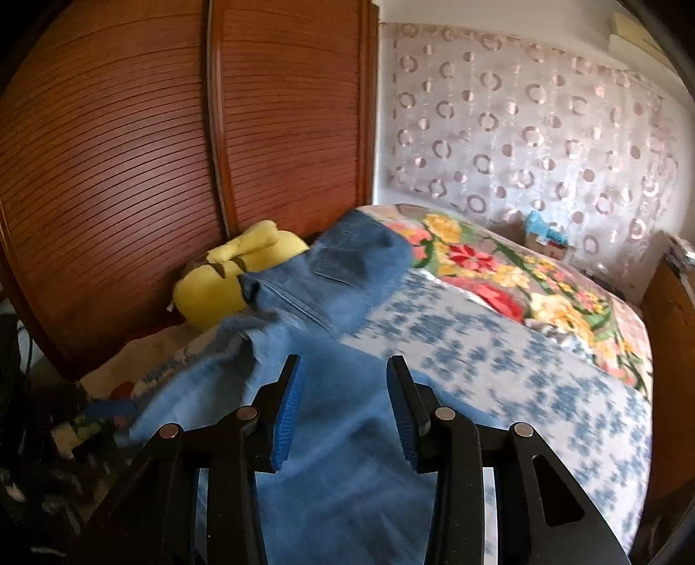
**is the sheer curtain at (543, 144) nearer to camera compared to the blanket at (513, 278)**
No

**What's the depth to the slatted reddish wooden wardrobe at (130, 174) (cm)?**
~49.1 cm

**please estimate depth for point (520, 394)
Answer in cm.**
~35.0 cm

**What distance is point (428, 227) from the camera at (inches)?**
~49.5 in

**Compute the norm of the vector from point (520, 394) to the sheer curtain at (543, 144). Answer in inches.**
~71.3 in

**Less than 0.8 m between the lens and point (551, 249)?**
No

